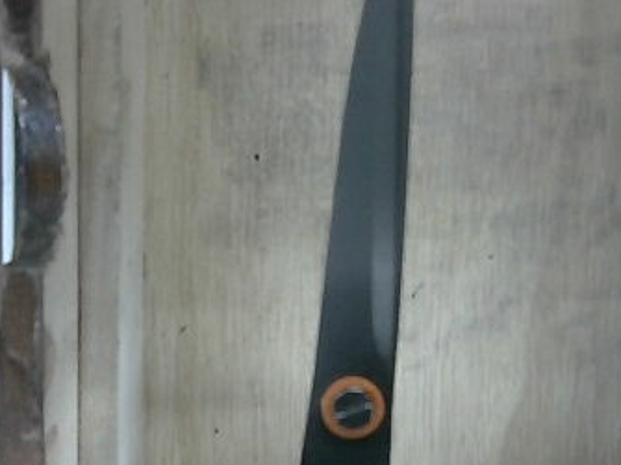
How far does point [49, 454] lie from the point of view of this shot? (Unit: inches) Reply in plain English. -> I'd say 6.7 inches.
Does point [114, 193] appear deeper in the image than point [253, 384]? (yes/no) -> no
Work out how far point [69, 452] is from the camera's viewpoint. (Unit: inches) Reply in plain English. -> About 7.0 inches from the camera.
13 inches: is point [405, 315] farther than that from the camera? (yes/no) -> no
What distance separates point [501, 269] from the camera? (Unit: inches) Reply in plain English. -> I'd say 9.1 inches.
